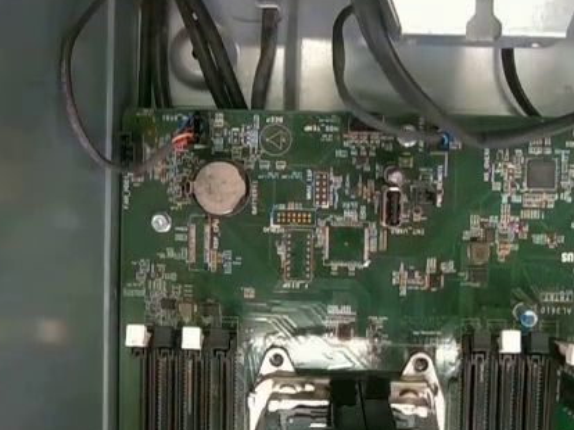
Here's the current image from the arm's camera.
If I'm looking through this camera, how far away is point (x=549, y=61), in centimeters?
Approximately 21.2 centimeters

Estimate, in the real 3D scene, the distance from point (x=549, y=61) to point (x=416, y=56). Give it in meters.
Approximately 0.054 meters

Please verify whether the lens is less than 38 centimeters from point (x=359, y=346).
Yep

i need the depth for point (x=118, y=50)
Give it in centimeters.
Approximately 21.4 centimeters

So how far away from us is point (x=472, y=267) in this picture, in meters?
Approximately 0.208 meters

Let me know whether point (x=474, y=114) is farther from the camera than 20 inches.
Nope

